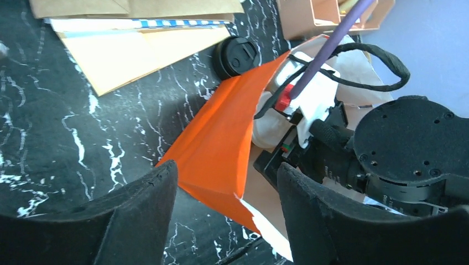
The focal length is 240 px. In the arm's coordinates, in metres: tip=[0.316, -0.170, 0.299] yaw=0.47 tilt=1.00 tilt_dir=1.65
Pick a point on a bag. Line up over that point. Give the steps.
Bag: pixel (214, 153)
Spot straight below the gripper: (140, 147)
Offset right in the picture ≈ 0.035 m
Offset up in the picture ≈ 0.001 m
Picture right, in the arm's axes = (cos(yaw), sin(yaw)) = (cos(0.47), sin(0.47)) = (0.892, 0.453)
Picture up, in the arm's axes = (-sin(yaw), cos(yaw)) = (-0.453, 0.892)
Move = offset right × picture right + offset up × picture up = 0.035 × (0.892, 0.453) + 0.001 × (-0.453, 0.892) = (0.031, 0.017) m
Goal = tip + move = (0.316, -0.170) + (0.031, 0.017) = (0.347, -0.153) m
Length of the move = √(0.031² + 0.017²) = 0.035 m
Already lined up (within 0.02 m)? 0.035 ≥ 0.02, so no
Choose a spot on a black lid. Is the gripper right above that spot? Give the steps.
Black lid: pixel (236, 58)
Spot straight below the gripper: (140, 147)
Offset right in the picture ≈ 0.162 m
Offset up in the picture ≈ 0.164 m
Picture right, in the arm's axes = (cos(yaw), sin(yaw)) = (cos(0.47), sin(0.47)) = (0.892, 0.453)
Picture up, in the arm's axes = (-sin(yaw), cos(yaw)) = (-0.453, 0.892)
Move = offset right × picture right + offset up × picture up = 0.162 × (0.892, 0.453) + 0.164 × (-0.453, 0.892) = (0.070, 0.220) m
Goal = tip + move = (0.316, -0.170) + (0.070, 0.220) = (0.386, 0.050) m
Length of the move = √(0.070² + 0.220²) = 0.231 m
Lined up (within 0.02 m)? 0.231 ≥ 0.02, so no
